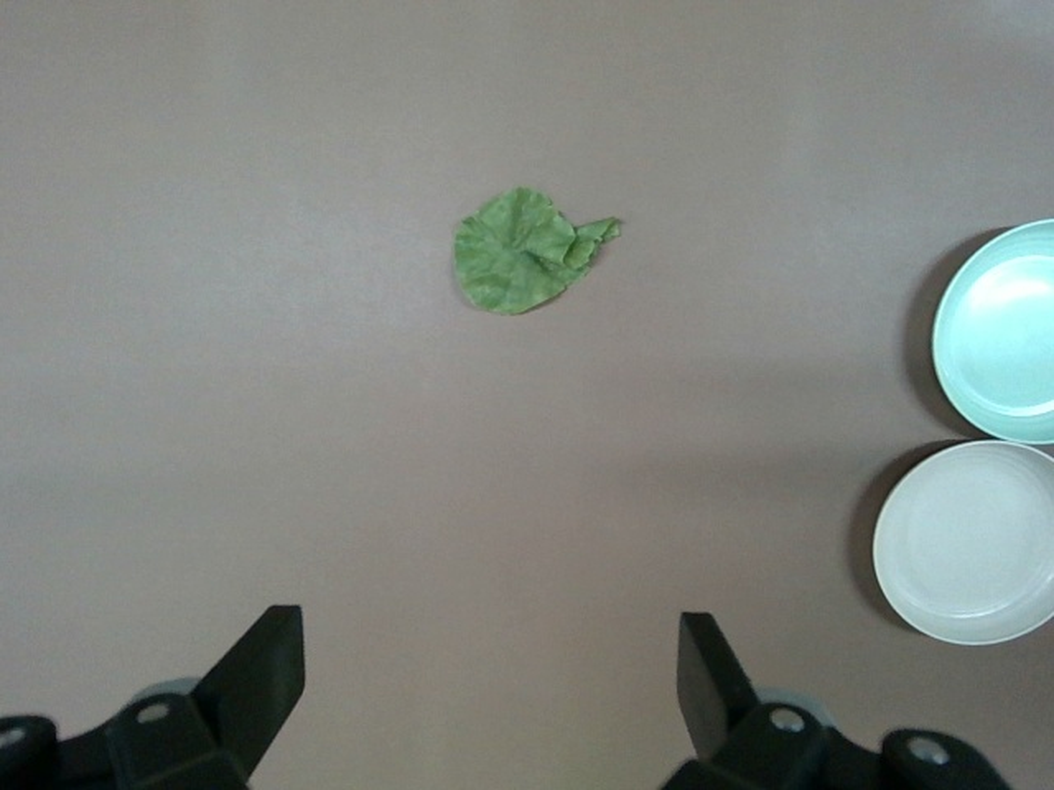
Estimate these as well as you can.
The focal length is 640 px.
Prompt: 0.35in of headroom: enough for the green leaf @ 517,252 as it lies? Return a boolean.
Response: false

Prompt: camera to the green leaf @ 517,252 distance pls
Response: ~22.8in

